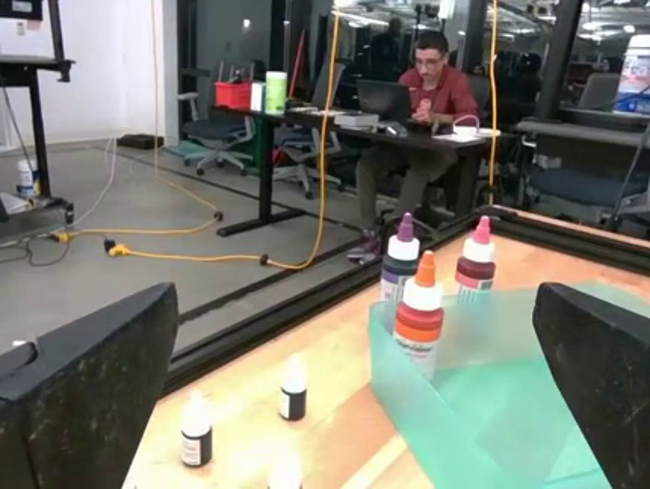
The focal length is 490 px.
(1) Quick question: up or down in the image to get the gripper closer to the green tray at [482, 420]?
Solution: down
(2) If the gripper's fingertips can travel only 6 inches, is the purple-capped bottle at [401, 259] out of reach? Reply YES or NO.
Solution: YES
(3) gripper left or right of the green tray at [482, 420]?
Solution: left
